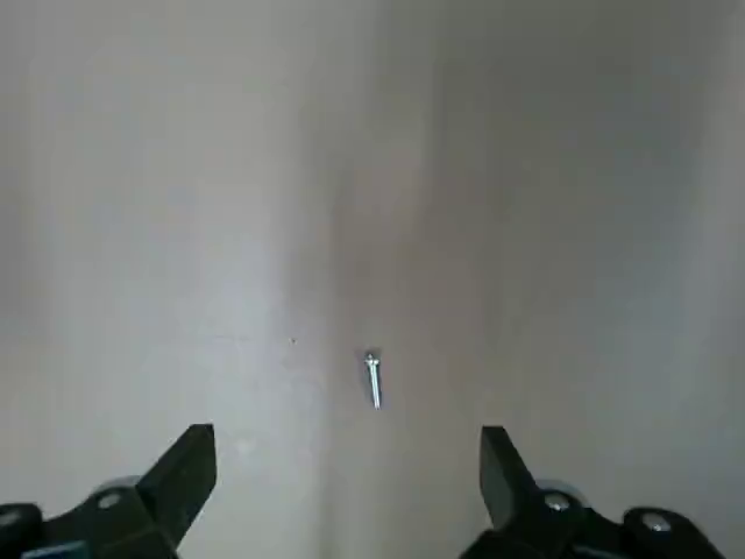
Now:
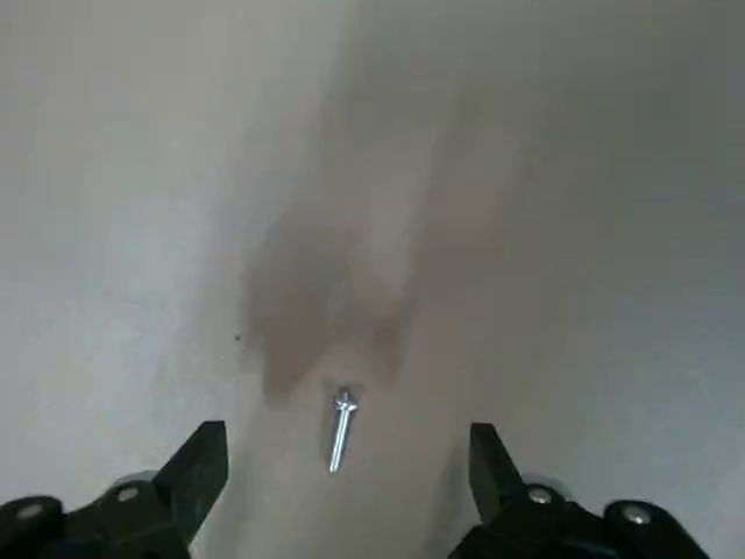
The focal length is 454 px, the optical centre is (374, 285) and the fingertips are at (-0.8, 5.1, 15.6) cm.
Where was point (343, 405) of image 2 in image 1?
[370, 362]
